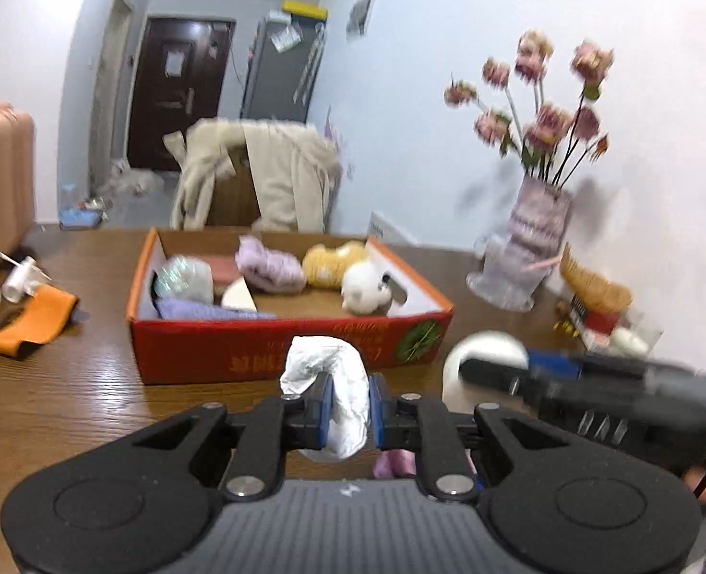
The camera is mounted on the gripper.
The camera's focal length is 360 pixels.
**How far back from the brown wood-grain counter near (89, 386) is the pale wrapped ball near (183, 278) along the optical axis? I need it in m. A rough figure will do.**
0.10 m

**Judging from the image, how far is the dark door near (176, 83) from the pale wrapped ball near (183, 278)? I need it in m. A rough figure will do.**
4.56 m

**What's the depth of the beige coat near (277, 175) in this frame? I need it in m. A rough figure will do.**
1.10 m

